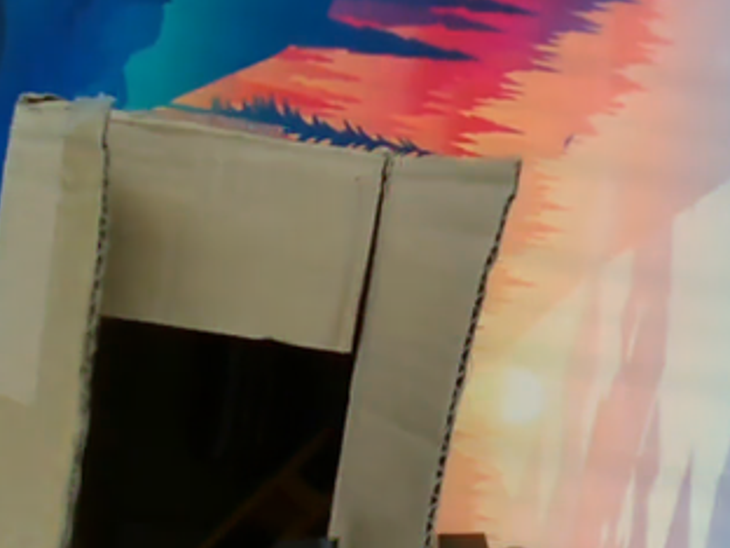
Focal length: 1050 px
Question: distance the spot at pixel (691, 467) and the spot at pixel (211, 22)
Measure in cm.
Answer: 26.8

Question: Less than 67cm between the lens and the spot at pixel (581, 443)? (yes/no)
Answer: Yes

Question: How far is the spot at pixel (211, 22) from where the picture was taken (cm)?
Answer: 44.1

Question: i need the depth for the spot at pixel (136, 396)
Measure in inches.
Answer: 16.7

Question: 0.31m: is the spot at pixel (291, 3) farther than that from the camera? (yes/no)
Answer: Yes

